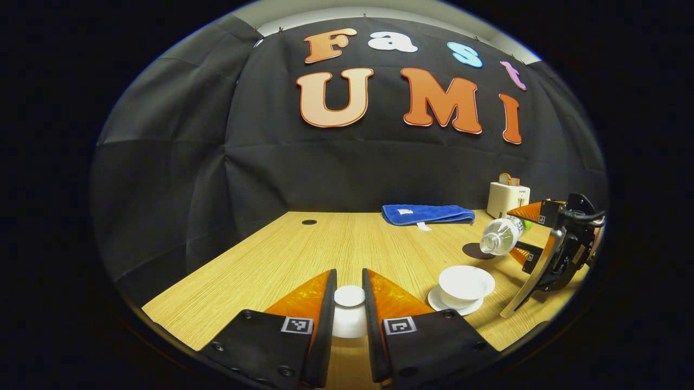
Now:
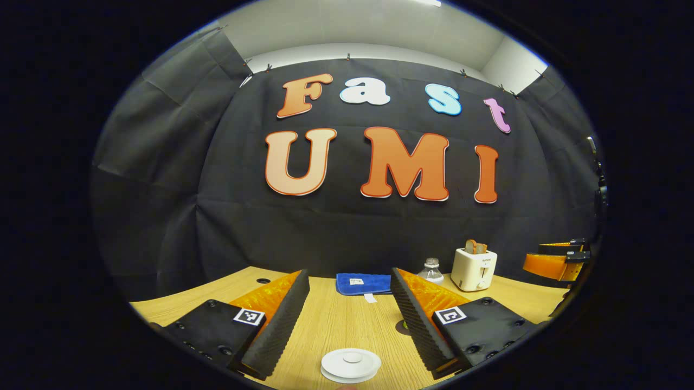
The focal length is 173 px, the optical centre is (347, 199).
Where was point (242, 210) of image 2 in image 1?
[279, 150]
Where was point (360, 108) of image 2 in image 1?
[391, 54]
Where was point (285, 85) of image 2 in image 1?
[306, 39]
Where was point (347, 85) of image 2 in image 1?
[372, 37]
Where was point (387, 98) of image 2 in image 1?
[414, 48]
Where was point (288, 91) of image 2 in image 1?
[311, 43]
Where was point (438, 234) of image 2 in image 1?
[475, 166]
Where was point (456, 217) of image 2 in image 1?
[489, 151]
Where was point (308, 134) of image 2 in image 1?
[343, 73]
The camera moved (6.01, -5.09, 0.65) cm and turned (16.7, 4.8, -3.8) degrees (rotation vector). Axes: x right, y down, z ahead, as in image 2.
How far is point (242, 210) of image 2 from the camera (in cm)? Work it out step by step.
Same point in image 1: (279, 150)
Lens distortion: too large to triangulate
Estimated depth ~ 30.3 cm
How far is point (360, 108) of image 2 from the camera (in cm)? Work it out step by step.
Same point in image 1: (391, 54)
Lens distortion: too large to triangulate
Estimated depth ~ 30.6 cm
